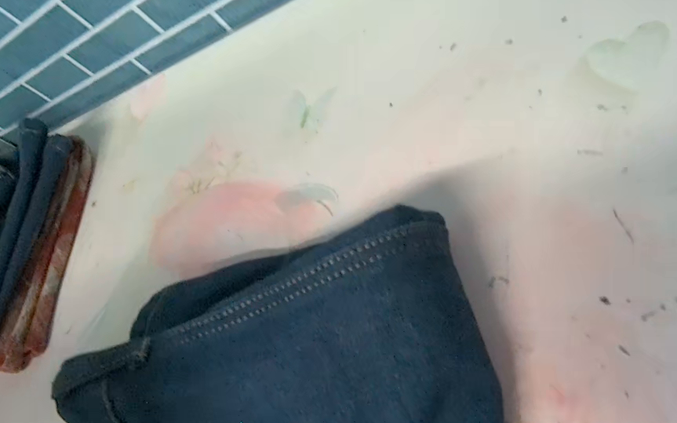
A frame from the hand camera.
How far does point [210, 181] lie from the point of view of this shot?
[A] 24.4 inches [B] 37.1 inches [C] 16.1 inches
C
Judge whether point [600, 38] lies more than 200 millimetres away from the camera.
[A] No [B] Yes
B
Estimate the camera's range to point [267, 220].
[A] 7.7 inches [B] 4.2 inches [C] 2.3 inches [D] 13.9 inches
D
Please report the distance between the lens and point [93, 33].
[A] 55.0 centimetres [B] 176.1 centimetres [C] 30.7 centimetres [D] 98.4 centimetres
A
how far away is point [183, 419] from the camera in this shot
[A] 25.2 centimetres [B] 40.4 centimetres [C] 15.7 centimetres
A
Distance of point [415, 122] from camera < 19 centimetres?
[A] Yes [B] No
B
